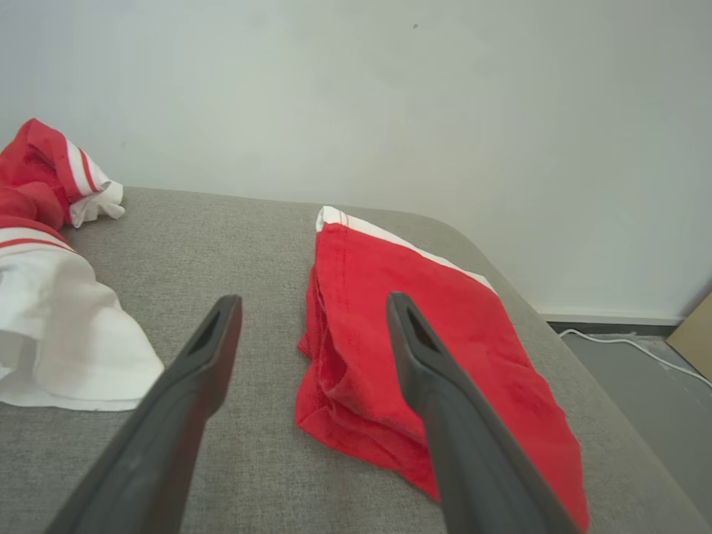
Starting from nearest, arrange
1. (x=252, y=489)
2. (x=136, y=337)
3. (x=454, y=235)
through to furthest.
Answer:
(x=252, y=489), (x=136, y=337), (x=454, y=235)

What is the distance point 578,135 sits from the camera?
60.1 cm

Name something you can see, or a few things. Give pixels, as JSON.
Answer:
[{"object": "white cable", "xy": [667, 363]}]

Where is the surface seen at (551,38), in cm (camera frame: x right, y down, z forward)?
(25.9, -30.4, 52.0)

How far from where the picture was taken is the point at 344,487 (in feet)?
0.53

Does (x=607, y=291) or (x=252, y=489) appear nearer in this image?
(x=252, y=489)

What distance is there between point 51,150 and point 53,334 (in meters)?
0.17

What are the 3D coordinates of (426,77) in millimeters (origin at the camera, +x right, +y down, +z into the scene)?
(93, -253, 515)

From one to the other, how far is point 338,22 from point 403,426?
48.3 centimetres

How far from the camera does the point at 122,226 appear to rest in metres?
0.28

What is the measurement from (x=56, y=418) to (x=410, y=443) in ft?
0.53

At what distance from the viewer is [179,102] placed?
0.47 metres

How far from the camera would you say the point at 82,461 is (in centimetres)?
13.8

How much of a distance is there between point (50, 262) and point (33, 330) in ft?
0.12

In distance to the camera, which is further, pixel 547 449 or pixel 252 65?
pixel 252 65

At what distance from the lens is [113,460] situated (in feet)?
0.18

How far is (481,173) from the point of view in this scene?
60.4 centimetres

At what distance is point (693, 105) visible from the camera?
0.61 m
